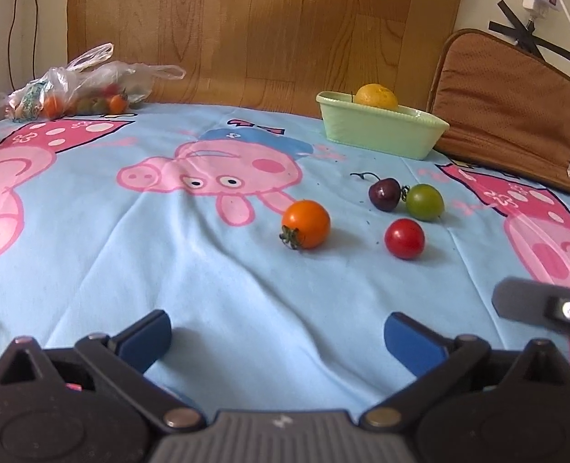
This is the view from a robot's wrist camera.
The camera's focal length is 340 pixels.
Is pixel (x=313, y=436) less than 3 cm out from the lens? Nope.
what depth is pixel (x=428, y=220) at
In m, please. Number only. 0.255
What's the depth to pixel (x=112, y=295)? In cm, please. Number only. 16.0
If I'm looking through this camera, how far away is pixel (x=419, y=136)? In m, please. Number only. 0.383
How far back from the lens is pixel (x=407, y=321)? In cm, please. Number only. 12.5
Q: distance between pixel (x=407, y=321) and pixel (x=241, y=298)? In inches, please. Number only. 3.2
